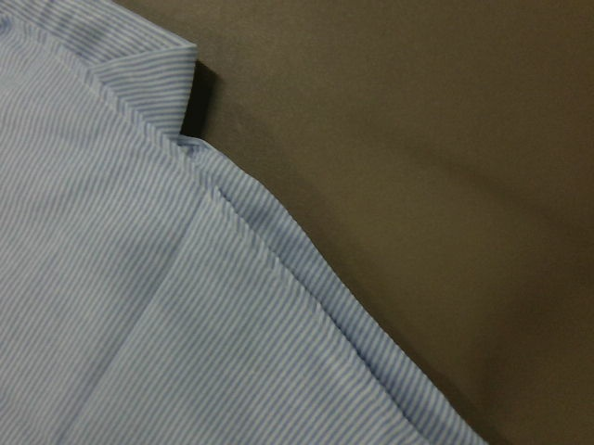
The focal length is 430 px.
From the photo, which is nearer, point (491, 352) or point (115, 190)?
point (491, 352)

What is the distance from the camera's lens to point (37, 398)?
0.560 ft

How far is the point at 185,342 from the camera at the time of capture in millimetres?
172

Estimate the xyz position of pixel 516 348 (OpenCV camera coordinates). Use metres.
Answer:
(0.076, 0.044, 0.150)

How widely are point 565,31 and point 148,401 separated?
8.38 inches

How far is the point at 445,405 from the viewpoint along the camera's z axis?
15.0 centimetres

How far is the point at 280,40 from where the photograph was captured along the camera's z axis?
0.178 metres

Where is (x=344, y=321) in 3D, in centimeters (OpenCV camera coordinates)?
(1.7, 3.7, 15.9)

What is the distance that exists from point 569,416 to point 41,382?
0.198m

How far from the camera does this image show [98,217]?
181mm

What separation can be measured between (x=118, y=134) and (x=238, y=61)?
58 mm

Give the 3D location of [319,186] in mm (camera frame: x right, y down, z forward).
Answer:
(9, -14, 170)

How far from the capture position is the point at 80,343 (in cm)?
18.1

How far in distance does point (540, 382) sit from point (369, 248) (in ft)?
0.242

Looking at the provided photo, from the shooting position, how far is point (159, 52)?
0.565 ft

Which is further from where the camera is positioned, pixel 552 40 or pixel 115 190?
pixel 115 190

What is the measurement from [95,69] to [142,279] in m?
0.091

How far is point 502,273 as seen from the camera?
153 millimetres

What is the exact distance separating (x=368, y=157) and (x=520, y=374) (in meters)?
0.094

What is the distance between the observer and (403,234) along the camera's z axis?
16.1cm

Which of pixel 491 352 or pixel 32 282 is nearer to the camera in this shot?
pixel 491 352
